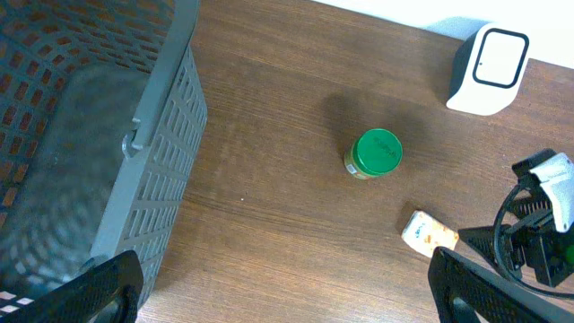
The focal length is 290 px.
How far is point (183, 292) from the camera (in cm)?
45.5
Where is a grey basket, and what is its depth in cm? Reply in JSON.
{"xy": [104, 109], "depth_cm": 48.4}
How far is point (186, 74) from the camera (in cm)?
30.5
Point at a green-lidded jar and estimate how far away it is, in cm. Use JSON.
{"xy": [373, 156], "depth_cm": 42.0}
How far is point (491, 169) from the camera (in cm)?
51.6
